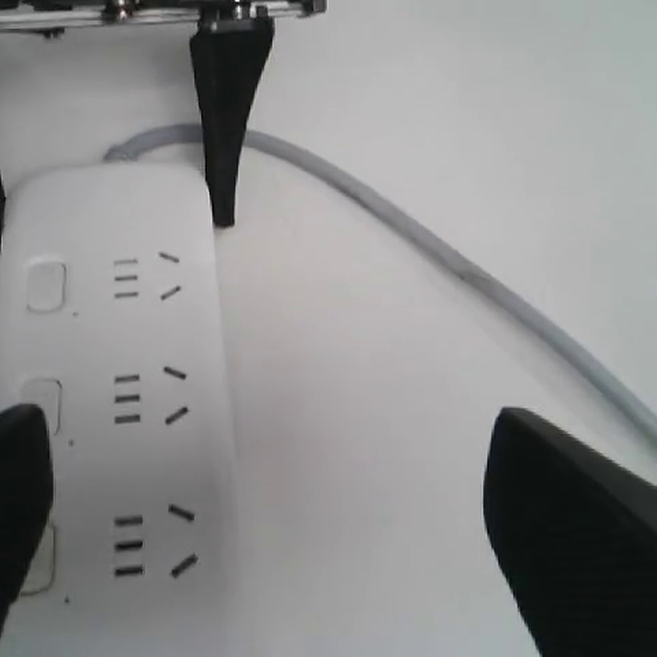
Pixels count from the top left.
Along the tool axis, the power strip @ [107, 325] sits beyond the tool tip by 0.095 m.
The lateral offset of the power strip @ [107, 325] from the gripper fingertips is 0.048 m left.
